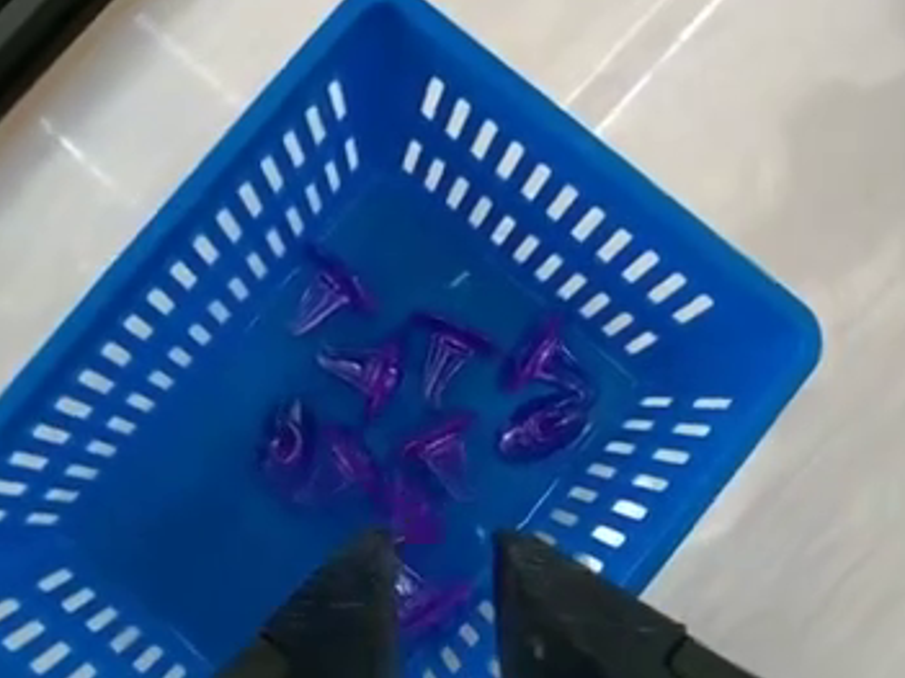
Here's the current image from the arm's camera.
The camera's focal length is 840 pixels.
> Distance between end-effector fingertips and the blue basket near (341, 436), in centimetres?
My estimate: 9.9 cm.
